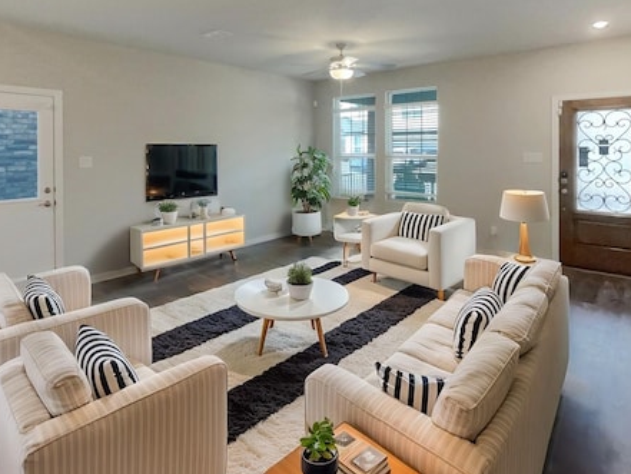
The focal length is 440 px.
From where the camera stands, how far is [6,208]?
4.33m

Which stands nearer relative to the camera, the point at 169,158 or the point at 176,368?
the point at 176,368

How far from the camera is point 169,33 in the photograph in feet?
15.0

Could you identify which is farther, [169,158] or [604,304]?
[169,158]

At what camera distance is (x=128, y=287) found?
189 inches

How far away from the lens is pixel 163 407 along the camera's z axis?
152 centimetres

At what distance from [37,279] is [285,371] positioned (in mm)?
1570

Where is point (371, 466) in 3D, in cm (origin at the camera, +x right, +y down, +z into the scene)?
(16, 66, 128)

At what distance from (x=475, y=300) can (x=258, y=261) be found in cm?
385

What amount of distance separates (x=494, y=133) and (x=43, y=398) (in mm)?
5689

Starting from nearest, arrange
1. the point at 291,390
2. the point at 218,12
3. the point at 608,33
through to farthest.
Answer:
the point at 291,390 < the point at 218,12 < the point at 608,33

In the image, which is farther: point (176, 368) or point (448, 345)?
point (448, 345)

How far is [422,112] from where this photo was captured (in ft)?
21.4

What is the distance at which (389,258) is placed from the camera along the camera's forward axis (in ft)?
15.3

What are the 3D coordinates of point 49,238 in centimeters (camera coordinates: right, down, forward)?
(-281, 2, 467)

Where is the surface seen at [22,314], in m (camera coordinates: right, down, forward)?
(-1.42, 0.37, 2.15)

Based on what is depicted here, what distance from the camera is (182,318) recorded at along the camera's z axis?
3829 mm

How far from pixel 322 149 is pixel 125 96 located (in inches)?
135

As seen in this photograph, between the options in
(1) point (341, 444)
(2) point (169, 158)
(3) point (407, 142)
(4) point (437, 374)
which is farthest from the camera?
(3) point (407, 142)

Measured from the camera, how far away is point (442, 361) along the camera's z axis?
7.29 feet

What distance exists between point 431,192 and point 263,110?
2825 millimetres

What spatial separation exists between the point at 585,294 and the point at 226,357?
11.8ft

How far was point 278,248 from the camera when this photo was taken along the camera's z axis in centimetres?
658
